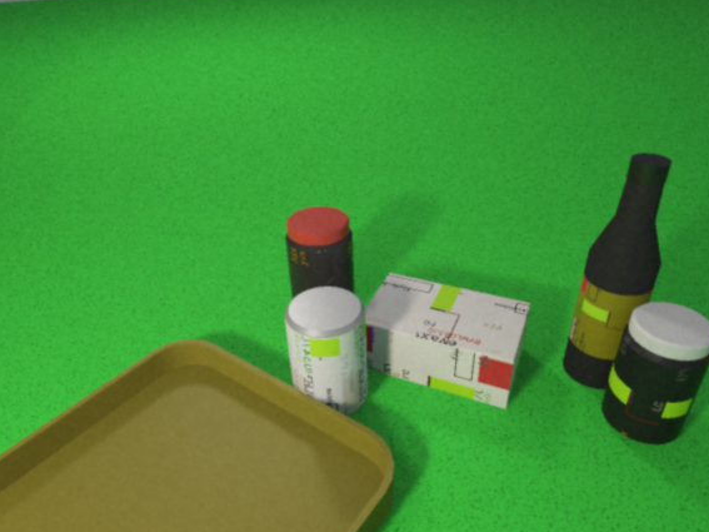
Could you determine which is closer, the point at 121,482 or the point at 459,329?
the point at 121,482

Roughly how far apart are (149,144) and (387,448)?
3.247 ft

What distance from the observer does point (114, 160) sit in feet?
3.712

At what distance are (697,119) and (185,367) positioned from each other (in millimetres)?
1210

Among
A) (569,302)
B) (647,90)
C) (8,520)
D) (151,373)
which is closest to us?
(8,520)

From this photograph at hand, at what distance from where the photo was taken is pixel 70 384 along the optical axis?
22.74 inches

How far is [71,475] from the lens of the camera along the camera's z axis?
0.478 m

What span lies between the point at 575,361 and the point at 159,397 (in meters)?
0.424

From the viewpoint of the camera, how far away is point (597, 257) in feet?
1.636

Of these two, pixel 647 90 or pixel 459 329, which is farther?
pixel 647 90

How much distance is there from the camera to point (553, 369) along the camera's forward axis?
0.580 metres

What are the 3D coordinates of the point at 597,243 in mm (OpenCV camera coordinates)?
(220, -20, 504)

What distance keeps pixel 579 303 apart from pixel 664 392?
4.31 inches

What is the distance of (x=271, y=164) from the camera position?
1.085 m

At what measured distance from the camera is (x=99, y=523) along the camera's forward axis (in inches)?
17.27

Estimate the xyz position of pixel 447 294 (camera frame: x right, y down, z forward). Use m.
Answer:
(0.099, 0.031, 0.593)

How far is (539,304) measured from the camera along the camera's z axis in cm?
67.6
